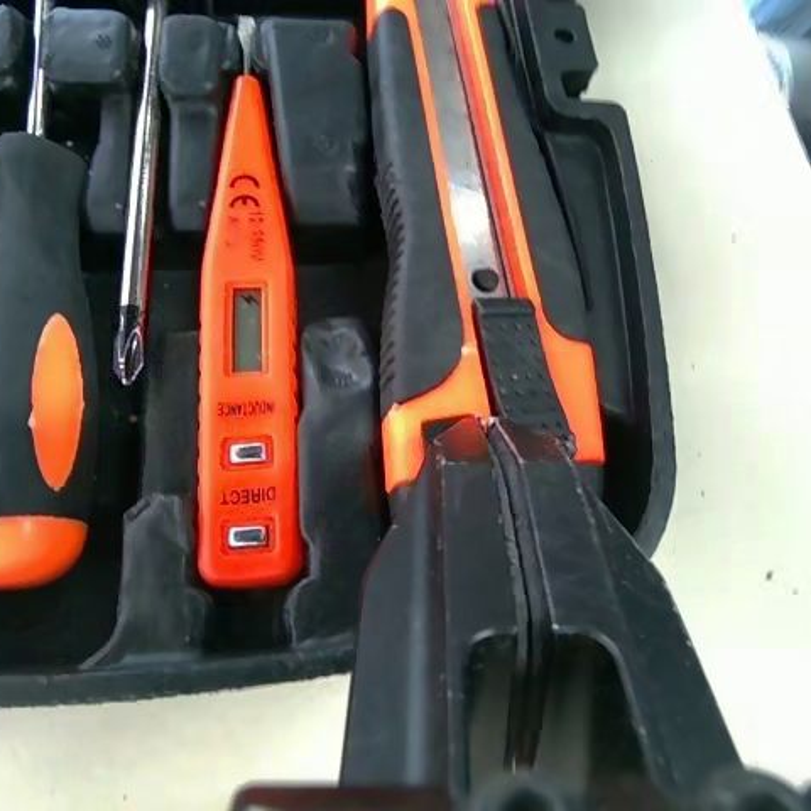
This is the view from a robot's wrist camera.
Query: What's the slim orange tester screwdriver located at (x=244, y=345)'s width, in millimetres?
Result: 16 mm.
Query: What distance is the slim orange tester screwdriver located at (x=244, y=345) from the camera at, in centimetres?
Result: 12.0 cm.
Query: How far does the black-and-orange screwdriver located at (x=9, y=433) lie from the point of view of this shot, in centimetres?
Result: 10.7 cm.
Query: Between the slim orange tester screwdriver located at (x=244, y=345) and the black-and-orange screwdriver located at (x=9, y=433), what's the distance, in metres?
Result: 0.040 m.
